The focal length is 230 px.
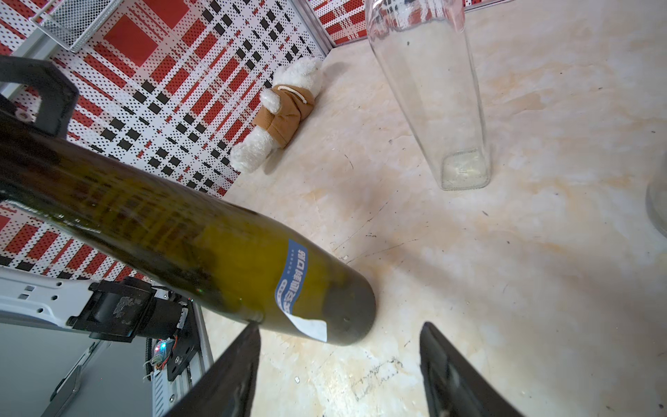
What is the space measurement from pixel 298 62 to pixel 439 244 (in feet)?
1.691

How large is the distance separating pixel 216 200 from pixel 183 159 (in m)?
0.625

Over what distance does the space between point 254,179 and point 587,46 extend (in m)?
0.616

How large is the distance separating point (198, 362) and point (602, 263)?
1.713 ft

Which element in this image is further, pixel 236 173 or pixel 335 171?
pixel 236 173

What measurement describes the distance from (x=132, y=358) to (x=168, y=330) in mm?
202

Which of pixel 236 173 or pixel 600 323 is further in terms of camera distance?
pixel 236 173

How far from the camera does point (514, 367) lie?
179 millimetres

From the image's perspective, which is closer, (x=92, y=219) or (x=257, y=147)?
(x=92, y=219)

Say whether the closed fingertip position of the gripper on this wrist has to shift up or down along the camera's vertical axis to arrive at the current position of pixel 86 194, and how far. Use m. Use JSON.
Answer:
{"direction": "up", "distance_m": 0.056}

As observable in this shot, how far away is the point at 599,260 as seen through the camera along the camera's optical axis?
0.589 feet

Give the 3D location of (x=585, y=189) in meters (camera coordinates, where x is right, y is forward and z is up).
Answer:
(0.220, 0.205, 0.013)

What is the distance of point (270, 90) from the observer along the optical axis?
0.483m

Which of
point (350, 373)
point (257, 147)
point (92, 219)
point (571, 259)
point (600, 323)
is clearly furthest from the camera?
point (257, 147)

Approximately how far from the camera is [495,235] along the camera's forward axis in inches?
9.00

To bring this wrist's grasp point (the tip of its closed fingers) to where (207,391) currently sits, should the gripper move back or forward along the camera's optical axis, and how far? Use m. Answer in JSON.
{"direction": "back", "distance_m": 0.031}

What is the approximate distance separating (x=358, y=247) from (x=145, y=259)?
232 millimetres

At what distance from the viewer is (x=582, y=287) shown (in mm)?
178

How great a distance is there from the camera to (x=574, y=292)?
179 mm

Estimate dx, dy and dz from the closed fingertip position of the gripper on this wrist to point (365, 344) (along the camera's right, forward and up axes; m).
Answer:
(0.031, 0.154, -0.088)

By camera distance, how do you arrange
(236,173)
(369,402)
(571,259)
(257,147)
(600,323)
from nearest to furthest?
(600,323)
(571,259)
(369,402)
(257,147)
(236,173)

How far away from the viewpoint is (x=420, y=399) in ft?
0.659

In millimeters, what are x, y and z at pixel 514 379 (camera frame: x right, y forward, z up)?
(134, 175, -122)

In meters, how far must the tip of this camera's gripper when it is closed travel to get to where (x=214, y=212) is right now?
0.107

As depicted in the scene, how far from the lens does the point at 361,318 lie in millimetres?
234

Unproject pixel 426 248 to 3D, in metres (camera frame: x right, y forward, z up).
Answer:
(0.101, 0.262, -0.045)

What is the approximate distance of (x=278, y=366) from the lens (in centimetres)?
29.9
